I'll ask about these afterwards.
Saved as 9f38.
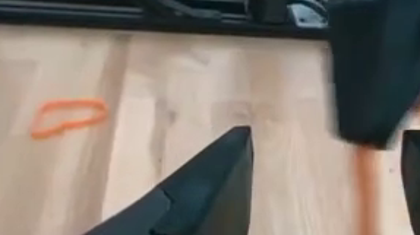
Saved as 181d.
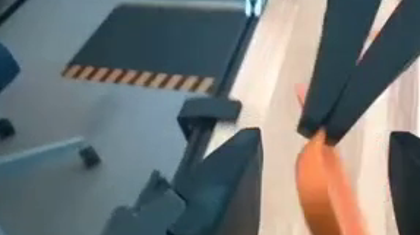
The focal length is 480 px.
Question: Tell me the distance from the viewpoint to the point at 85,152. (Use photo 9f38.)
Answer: Its depth is about 46.6 centimeters.

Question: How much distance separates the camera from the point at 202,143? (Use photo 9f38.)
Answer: Depth: 48.2 centimeters.

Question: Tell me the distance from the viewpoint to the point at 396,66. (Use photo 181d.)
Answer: Depth: 10.7 centimeters.

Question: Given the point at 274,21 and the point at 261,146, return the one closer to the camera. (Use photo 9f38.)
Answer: It's the point at 261,146.

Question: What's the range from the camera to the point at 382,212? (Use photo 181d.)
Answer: The point at 382,212 sits about 36.0 centimeters away.

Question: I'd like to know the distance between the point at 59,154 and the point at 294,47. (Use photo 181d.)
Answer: Approximately 121.6 centimeters.

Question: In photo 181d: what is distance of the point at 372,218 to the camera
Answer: Depth: 35.9 centimeters.

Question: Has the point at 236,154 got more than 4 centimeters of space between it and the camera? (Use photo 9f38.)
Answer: Yep

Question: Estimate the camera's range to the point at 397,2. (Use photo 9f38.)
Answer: Somewhere near 10.5 centimeters.

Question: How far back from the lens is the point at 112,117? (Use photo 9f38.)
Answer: The point at 112,117 sits about 50.1 centimeters away.

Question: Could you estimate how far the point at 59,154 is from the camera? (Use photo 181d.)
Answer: Looks like 157.6 centimeters.

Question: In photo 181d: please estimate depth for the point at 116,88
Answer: It's 179.9 centimeters away.

